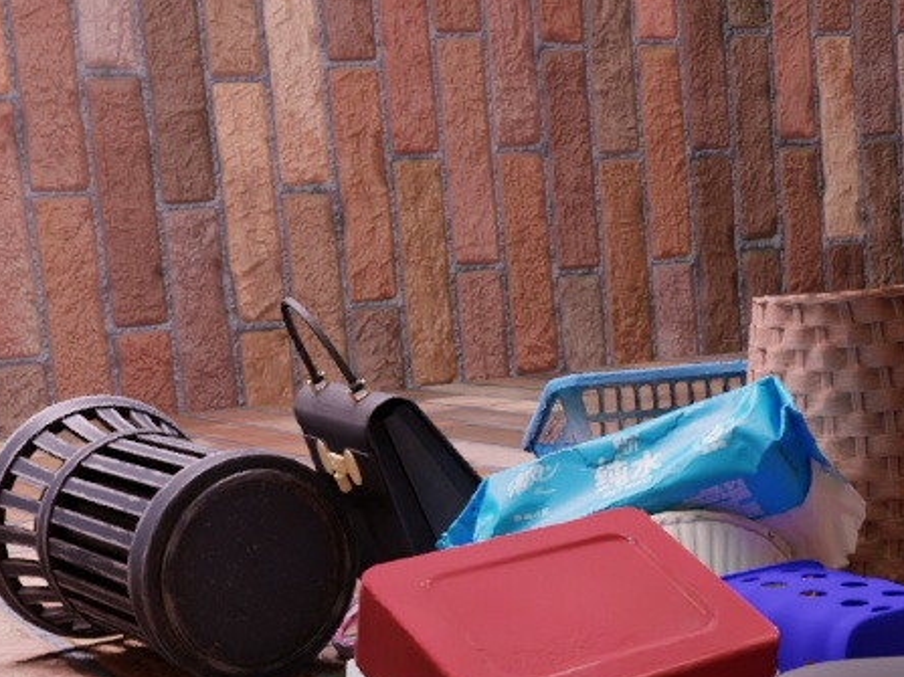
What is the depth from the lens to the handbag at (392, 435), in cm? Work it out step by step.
Edge pixels: (288, 296), (396, 560)
Physical size across the view: about 17.2 cm
Size in the image = sqrt((396 - 288)^2 + (560 - 296)^2) = 285 px
Focal length: about 1860 px
Depth = focal length * physical size / size in the image = 1860 * 17.2 / 285 = 112.3 cm
